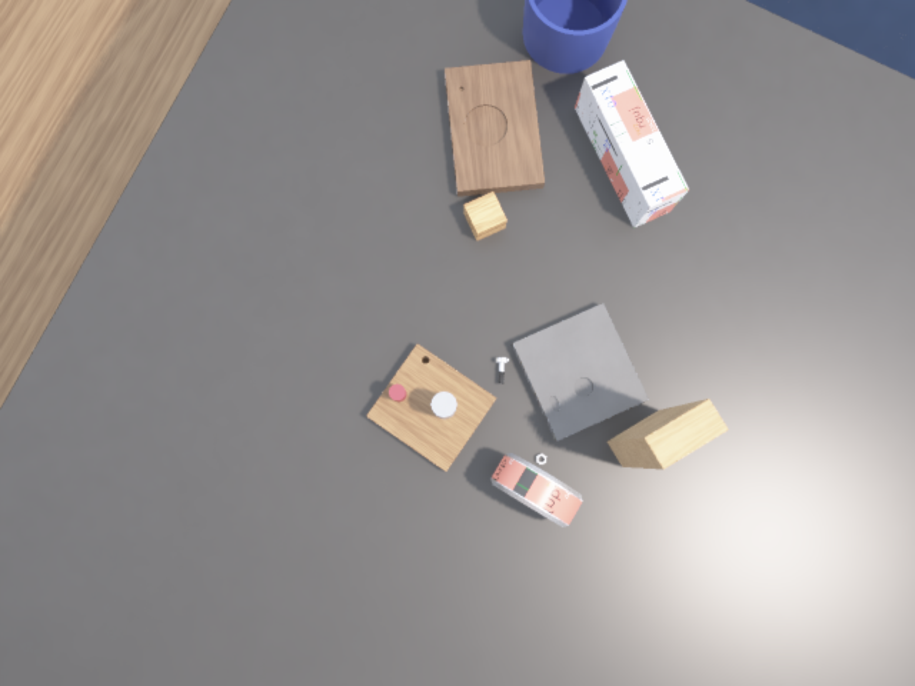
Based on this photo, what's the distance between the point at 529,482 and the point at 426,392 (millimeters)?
145
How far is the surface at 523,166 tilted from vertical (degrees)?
90
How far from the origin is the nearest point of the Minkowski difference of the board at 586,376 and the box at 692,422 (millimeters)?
15
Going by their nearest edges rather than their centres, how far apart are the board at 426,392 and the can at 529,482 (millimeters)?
41
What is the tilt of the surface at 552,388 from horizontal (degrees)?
1
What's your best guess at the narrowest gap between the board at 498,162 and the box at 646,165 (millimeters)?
43
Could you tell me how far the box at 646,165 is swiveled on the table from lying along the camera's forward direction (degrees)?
26
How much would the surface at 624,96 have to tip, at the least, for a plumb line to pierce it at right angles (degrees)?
0
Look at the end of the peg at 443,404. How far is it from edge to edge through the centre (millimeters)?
24
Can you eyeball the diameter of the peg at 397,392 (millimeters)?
16
